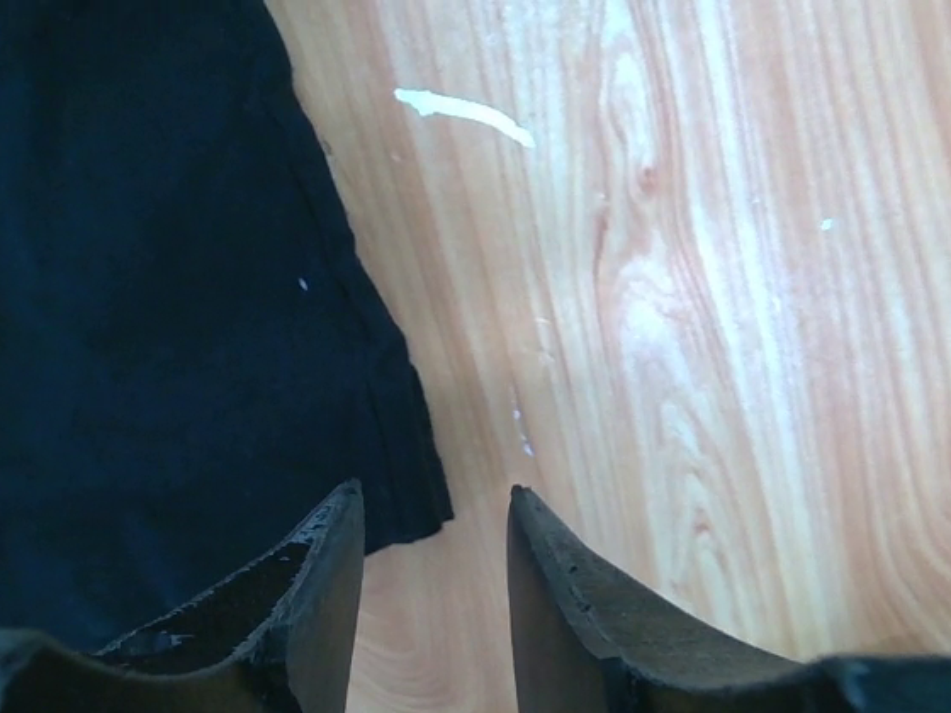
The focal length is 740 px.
How far are the tips of the gripper jaws from the black fabric at [51, 321]? Answer: I estimate 11.1 cm.
